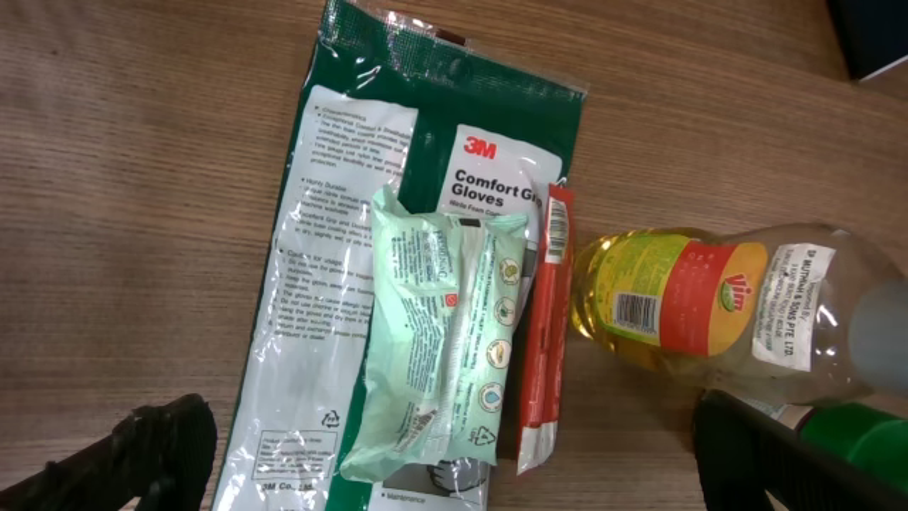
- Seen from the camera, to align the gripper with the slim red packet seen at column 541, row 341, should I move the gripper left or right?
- right
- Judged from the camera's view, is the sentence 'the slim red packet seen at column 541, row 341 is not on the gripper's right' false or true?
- false
